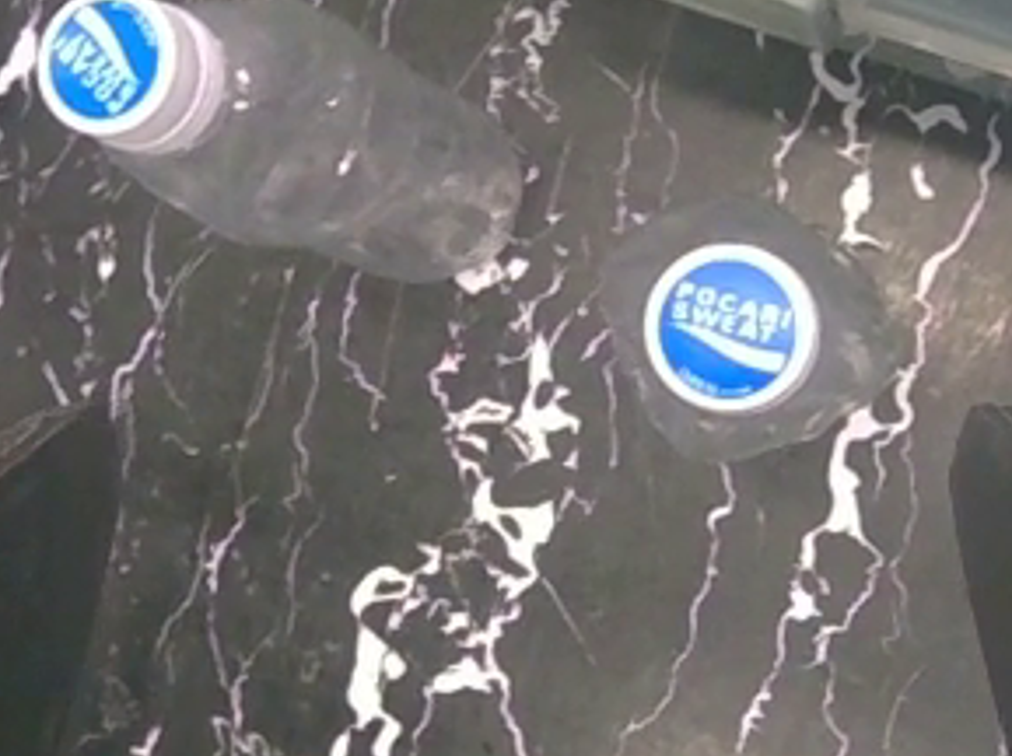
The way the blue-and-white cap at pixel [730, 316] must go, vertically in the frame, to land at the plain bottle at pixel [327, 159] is up.
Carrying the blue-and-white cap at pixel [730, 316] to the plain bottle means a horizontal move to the left in the frame.
